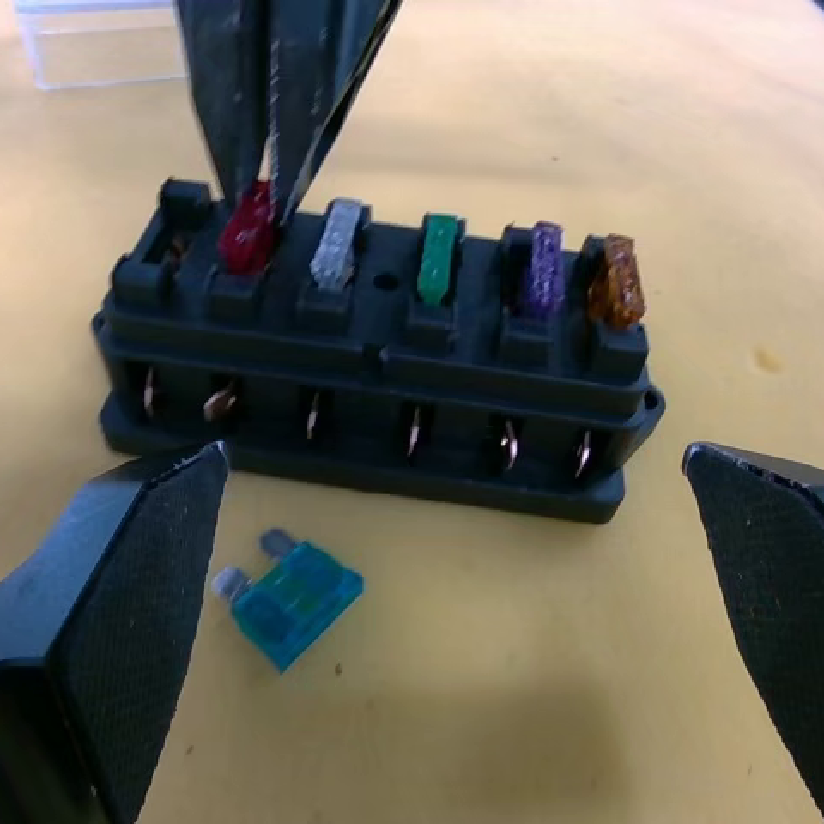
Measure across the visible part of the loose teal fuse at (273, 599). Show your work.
Physical size: about 1.9 cm
Edge pixels: (242, 631), (324, 550)
Size in the image = sqrt((324 - 242)^2 + (631 - 550)^2) = 115 px
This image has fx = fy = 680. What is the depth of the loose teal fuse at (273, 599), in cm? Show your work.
Distance from the camera = focal length * physical size / size in the image = 680 * 1.9 / 115 = 11.2 cm
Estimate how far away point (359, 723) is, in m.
0.102
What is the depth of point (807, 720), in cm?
7.2
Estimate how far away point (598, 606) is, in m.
0.118
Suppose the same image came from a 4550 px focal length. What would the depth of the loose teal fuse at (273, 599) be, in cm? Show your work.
Distance from the camera = focal length * physical size / size in the image = 4550 * 1.9 / 115 = 75.2 cm
